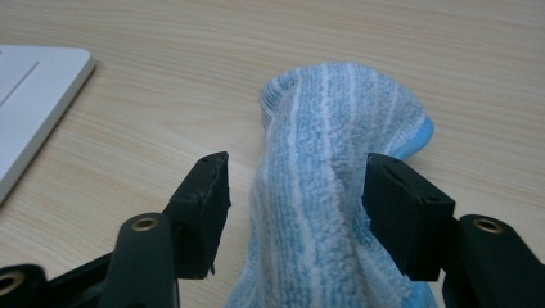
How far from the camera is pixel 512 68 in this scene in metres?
0.228

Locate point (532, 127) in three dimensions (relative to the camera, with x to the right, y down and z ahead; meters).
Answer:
(0.178, -0.018, 0.190)

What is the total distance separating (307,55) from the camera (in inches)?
9.84

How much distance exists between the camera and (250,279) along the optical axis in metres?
0.110

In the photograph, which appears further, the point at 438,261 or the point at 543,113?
the point at 543,113

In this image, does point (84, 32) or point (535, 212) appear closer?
point (535, 212)

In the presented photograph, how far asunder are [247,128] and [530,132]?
0.630ft

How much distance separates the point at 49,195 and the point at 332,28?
0.269 metres

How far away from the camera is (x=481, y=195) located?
6.35 inches

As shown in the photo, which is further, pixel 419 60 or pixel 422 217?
pixel 419 60

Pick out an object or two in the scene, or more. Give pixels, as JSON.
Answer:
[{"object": "cloth", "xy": [333, 193]}]

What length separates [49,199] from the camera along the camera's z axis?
0.171 meters

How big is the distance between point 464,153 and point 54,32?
39.1 cm

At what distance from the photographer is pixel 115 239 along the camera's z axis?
0.507 ft

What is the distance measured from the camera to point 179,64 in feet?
0.817

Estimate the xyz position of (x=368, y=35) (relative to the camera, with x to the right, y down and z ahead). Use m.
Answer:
(0.092, -0.113, 0.266)

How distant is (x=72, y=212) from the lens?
166 millimetres

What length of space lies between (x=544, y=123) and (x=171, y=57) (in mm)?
296
